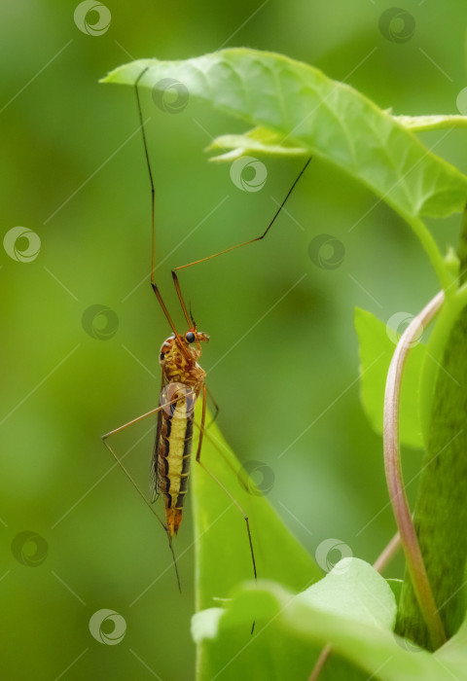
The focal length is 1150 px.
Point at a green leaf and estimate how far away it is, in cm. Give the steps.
Location: (234, 547)
Endpoints: (215, 424), (244, 675)
Span in the image = √((244 − 215)² + (675 − 424)²) = 253 px
Real span ≈ 2.4 cm
Distance from the camera = focal length × real span ÷ span in the image = 1150 × 2.4 ÷ 253 = 10.9 cm
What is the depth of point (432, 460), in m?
0.089
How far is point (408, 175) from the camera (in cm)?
8.7
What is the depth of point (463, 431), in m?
0.087
